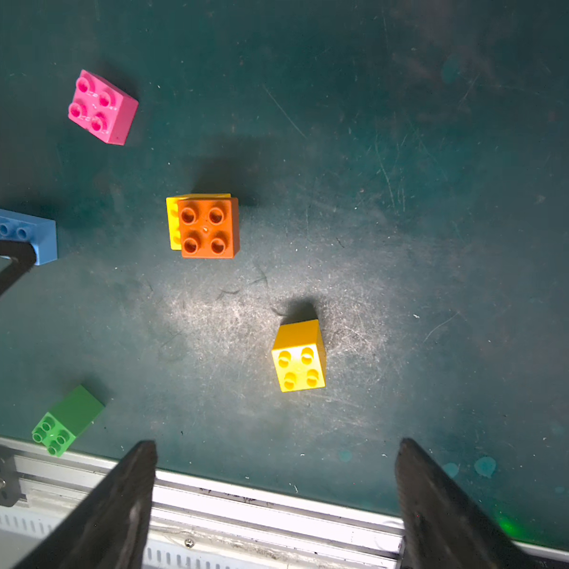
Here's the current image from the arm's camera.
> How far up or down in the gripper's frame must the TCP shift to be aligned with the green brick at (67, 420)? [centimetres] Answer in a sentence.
The TCP, moving up or down in gripper coordinates to center on the green brick at (67, 420), needs to go 14.0 cm down.
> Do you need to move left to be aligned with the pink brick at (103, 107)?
yes
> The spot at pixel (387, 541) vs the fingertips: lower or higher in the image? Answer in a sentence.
In the image, the spot at pixel (387, 541) appears lower than the fingertips.
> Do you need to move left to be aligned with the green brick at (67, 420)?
yes
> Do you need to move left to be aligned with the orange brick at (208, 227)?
yes
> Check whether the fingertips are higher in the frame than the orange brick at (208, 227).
No.
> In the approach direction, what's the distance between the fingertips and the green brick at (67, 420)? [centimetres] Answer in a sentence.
The axial distance from the jaws to the green brick at (67, 420) is 13.5 cm.
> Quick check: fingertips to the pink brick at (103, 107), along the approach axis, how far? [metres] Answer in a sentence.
Only counting the approach direction, the pink brick at (103, 107) is forward of the fingertip plane by 0.174 m.
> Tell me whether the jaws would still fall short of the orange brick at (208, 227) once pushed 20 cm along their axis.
no
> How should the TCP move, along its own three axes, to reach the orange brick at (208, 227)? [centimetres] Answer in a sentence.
Measured from the fingertips in the end effector's frame, the orange brick at (208, 227) lies 3.5 cm left, 3.0 cm up and 11.6 cm forward.
